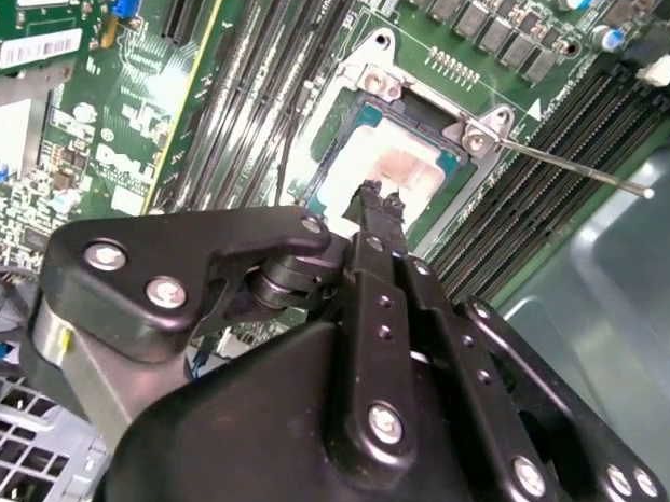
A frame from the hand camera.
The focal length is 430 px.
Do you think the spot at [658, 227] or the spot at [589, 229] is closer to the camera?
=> The spot at [658, 227].
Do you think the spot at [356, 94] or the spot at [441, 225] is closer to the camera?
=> The spot at [356, 94].
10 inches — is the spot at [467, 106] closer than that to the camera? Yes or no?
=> Yes.
